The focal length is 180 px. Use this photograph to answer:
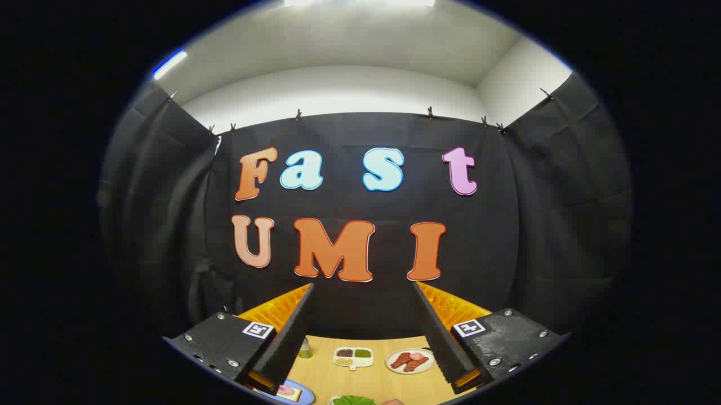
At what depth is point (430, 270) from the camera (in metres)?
0.736

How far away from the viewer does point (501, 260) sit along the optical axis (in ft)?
2.359

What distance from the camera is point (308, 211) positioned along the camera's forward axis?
806mm

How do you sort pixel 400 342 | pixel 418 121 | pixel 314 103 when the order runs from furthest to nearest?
pixel 314 103, pixel 418 121, pixel 400 342

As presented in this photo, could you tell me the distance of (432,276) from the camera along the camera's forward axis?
2.396 feet

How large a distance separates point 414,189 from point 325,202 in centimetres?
40.1

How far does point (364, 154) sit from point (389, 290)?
2.361 ft

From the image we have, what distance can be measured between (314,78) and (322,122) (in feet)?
2.289

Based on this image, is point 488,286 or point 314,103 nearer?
point 488,286

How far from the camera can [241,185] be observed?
2.836ft

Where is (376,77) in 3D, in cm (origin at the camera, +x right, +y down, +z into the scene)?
(8.1, -114.4, 104.8)

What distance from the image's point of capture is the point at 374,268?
0.749 meters

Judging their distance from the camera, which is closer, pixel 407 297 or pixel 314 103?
pixel 407 297

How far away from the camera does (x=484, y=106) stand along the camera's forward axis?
1.016 m

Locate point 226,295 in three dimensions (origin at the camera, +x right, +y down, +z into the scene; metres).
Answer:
(-0.913, 0.646, 0.822)

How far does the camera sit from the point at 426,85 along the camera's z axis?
103.1 cm

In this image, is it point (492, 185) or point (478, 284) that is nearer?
point (478, 284)

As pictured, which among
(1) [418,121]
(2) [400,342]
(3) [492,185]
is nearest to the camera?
(2) [400,342]

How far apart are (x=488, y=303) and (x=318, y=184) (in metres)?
1.116

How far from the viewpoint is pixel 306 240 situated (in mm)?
782

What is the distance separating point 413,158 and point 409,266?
0.563 metres

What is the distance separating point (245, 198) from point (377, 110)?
3.138ft

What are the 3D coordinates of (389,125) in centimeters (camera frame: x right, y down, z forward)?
(12.5, -51.3, 87.5)
